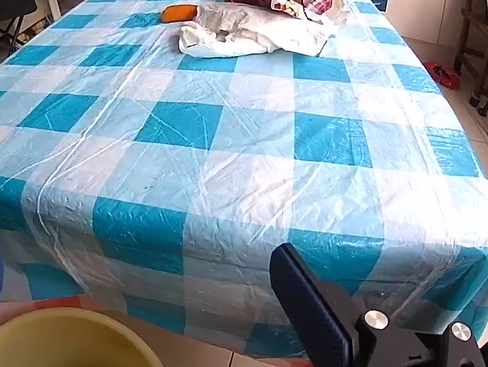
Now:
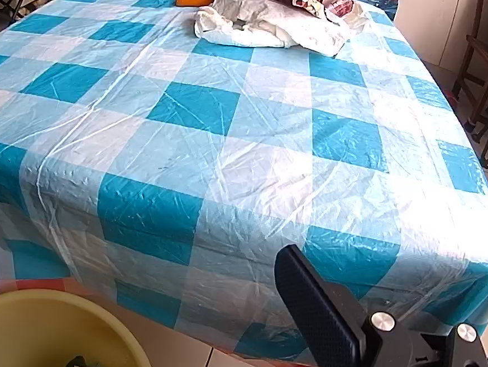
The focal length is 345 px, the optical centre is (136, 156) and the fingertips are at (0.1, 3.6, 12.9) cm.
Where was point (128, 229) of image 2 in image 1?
[123, 246]
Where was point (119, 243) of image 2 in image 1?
[118, 259]
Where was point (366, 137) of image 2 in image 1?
[349, 134]
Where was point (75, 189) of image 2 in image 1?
[71, 214]
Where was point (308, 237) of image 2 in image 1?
[289, 240]
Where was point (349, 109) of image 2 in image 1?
[332, 107]
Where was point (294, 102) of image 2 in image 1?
[277, 107]
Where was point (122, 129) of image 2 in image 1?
[111, 153]
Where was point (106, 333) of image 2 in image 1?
[123, 344]
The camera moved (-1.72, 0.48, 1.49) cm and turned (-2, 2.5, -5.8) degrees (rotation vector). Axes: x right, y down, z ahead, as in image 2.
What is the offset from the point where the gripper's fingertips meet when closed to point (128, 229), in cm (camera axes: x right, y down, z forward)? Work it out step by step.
Match in image 1: (123, 246)
Lens distortion: small
Without the rotation = (123, 246) rotated by (2, -2.5, 5.8) degrees = (100, 231)
Parallax in x = 100 − 128 = -28 px
Pixels from centre = 100 − 136 = -36 px
Depth = (focal length × move right − pixels from centre × move ahead) / parallax = (345 × (-1.72) − (-36) × 1.49) / (-28) = (-593.4 − (-53.64)) / (-28) = -539.76 / (-28) = 19.3 cm
Right of the camera = (x − centre x) × depth / focal length = (128 − 136) × 19.3 / 345 = -0.4 cm
Down from the camera = (y − centre y) × depth / focal length = (229 − 156) × 19.3 / 345 = 4.1 cm
From the fingertips = (right, down, depth) − fingertips = (-0.4, 4.1, 19.3) − (0.1, 3.6, 12.9) = (-0.5, 0.5, 6.4) cm
Would closing now pinch that exact spot? no
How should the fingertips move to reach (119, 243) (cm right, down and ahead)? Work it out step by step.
Match in image 1: (118, 259)
Lens distortion: small
Without the rotation = (118, 259) rotated by (2, -2.5, 5.8) degrees = (93, 243)
Parallax in x = 93 − 119 = -26 px
Pixels from centre = 93 − 136 = -43 px
Depth = (focal length × move right − pixels from centre × move ahead) / parallax = (345 × (-1.72) − (-43) × 1.49) / (-26) = (-593.4 − (-64.07)) / (-26) = -529.33 / (-26) = 20.4 cm
Right of the camera ≈ -1.0 cm
Down from the camera ≈ 5.3 cm
From the fingertips = (right, down, depth) − fingertips = (-1.0, 5.3, 20.4) − (0.1, 3.6, 12.9) = (-1.1, 1.7, 7.5) cm
Would closing now pinch that exact spot? no
